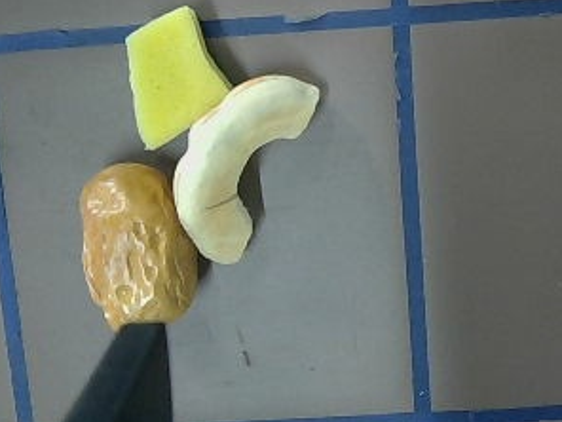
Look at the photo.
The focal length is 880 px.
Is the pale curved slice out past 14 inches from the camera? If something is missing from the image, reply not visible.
Yep.
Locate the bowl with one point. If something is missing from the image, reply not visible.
not visible
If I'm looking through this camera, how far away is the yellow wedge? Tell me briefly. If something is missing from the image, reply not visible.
Approximately 19.3 inches.
